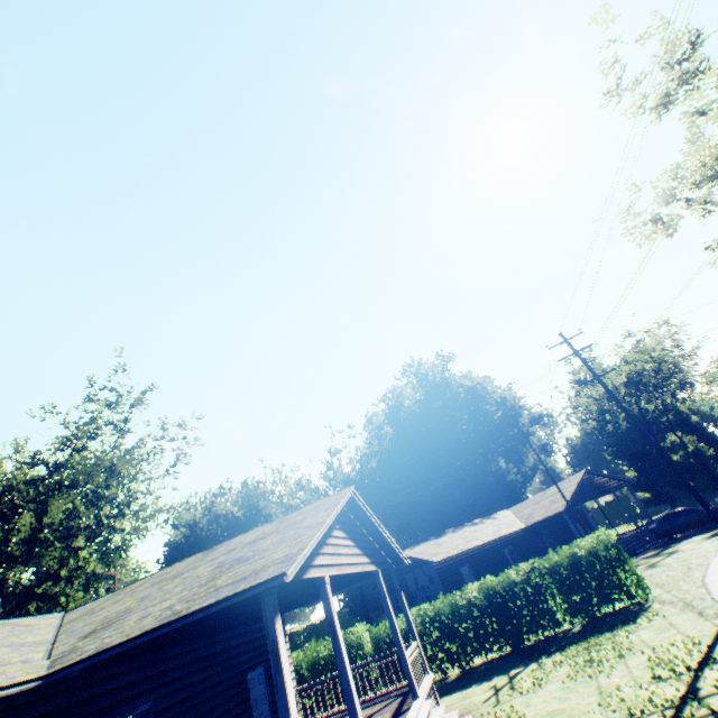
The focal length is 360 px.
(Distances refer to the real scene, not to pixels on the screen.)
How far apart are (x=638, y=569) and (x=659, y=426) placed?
55.6 metres

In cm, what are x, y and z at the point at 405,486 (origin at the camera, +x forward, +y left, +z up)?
(4944, -641, -1753)

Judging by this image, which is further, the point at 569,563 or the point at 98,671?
the point at 569,563

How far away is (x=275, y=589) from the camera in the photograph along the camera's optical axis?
5.97 m

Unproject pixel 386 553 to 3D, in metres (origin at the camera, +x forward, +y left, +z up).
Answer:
(14.04, -1.07, -7.61)

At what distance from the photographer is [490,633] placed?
15352mm

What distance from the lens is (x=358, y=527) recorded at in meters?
12.2

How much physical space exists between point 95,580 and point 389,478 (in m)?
34.0

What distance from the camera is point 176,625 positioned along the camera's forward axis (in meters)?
5.54

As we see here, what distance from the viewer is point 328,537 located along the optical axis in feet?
30.3

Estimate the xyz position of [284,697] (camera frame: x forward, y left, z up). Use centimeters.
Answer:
(515, 107, -485)

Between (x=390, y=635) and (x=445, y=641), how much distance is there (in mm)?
3013

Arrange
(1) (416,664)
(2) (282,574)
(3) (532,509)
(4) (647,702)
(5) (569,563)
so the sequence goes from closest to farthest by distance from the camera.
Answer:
(2) (282,574) < (4) (647,702) < (1) (416,664) < (5) (569,563) < (3) (532,509)

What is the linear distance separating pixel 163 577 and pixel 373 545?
263 inches

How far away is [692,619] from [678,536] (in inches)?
844

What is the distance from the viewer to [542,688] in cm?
1077

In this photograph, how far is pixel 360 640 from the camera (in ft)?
55.9

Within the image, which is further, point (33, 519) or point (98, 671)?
point (33, 519)

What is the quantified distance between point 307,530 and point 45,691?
545 centimetres

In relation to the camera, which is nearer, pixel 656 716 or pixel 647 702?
pixel 656 716

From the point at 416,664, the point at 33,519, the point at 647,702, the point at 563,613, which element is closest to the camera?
the point at 647,702

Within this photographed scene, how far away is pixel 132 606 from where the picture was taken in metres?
7.93

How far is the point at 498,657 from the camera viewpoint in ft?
50.9
